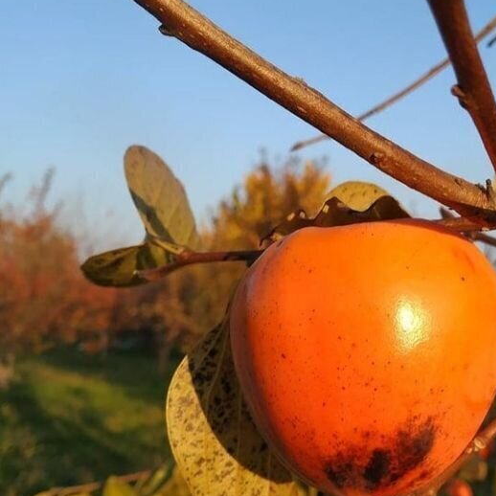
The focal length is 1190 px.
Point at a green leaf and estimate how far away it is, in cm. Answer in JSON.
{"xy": [237, 468], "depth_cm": 35.9}
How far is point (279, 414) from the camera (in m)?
0.311
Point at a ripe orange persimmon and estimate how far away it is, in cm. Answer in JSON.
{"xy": [370, 352], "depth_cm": 29.9}
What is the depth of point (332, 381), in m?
0.301
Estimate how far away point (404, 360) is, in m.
0.300
